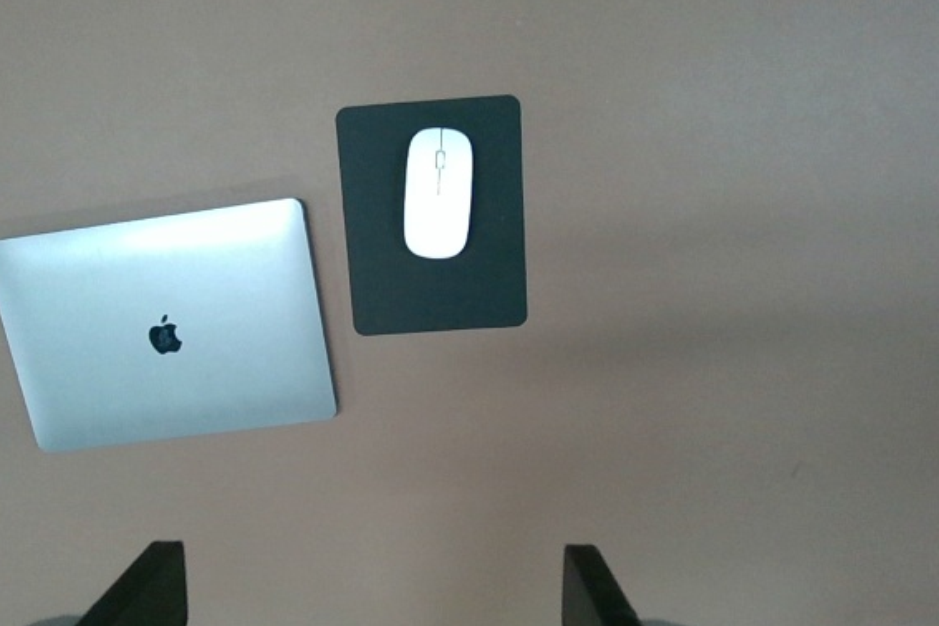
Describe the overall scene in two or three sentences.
A laptop with an apple logo lies on a plain brownish surface, partly cut off at the left edge. To its right, a computer mouse rests on a mouse pad. Two dark gripper fingers are visible at the bottom of the view.
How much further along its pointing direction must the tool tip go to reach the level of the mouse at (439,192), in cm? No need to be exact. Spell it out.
Forty-two centimetres.
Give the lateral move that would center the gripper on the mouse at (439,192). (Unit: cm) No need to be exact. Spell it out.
Three centimetres right.
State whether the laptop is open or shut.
It is shut.
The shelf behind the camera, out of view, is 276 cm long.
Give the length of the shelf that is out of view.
276 cm
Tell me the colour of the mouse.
The mouse is white.
